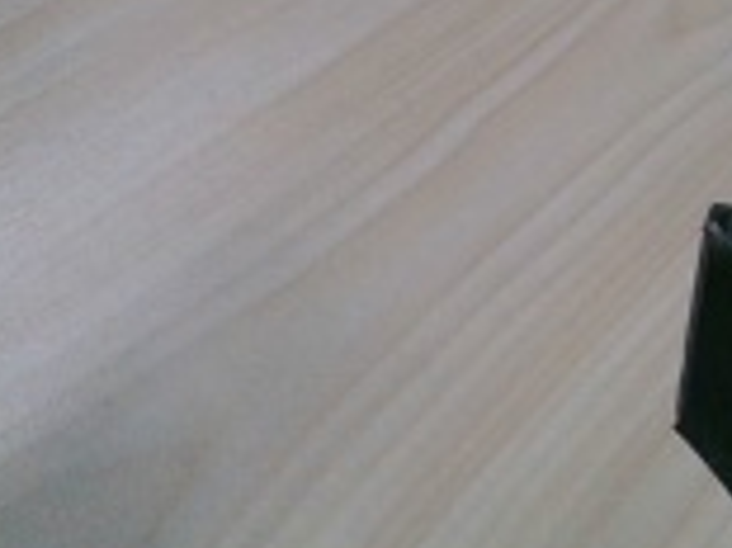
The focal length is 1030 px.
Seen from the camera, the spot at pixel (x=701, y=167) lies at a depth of 21 cm.
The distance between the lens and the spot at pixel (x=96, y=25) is 17 cm.
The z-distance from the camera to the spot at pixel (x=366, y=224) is 18 cm.
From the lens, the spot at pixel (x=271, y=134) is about 18 cm away.
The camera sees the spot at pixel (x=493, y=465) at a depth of 16 cm.
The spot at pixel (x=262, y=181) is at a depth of 17 cm.
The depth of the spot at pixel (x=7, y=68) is 16 cm.
